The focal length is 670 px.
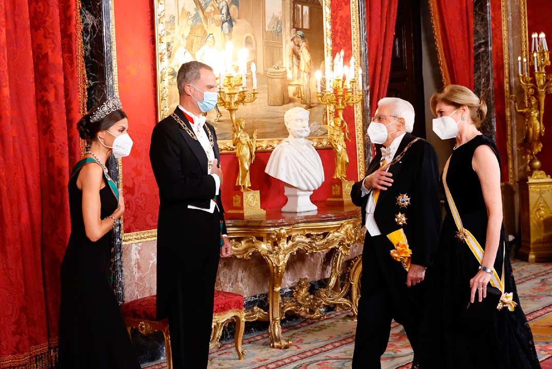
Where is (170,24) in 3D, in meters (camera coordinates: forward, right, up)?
(4.89, -0.77, 1.16)

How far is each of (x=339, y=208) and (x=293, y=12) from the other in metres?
1.76

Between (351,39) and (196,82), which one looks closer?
(196,82)

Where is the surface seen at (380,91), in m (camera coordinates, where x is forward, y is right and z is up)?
(6.72, 1.05, 0.93)

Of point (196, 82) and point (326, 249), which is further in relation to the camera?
point (326, 249)

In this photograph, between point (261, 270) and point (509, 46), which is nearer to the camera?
point (261, 270)

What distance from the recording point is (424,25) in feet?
27.1

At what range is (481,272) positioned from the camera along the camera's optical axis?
3098 millimetres

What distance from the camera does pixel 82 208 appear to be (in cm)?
334

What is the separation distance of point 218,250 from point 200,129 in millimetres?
675

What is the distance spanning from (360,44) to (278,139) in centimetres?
145

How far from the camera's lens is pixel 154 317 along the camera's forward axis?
4.07 meters

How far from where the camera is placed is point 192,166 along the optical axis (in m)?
3.59

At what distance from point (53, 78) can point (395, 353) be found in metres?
2.88

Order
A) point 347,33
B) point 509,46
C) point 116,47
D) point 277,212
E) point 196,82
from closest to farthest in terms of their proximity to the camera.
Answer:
point 196,82 < point 116,47 < point 277,212 < point 347,33 < point 509,46

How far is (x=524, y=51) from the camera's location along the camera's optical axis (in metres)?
8.27

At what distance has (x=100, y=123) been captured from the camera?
3.49 metres

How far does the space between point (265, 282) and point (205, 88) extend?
2365 mm

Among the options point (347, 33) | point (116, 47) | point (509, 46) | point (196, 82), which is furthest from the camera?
point (509, 46)

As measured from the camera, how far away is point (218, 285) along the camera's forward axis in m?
5.23

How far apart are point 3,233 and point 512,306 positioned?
2655mm

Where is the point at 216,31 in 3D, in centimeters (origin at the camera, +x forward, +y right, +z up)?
(520, -47, 119)

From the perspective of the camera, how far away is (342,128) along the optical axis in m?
6.04
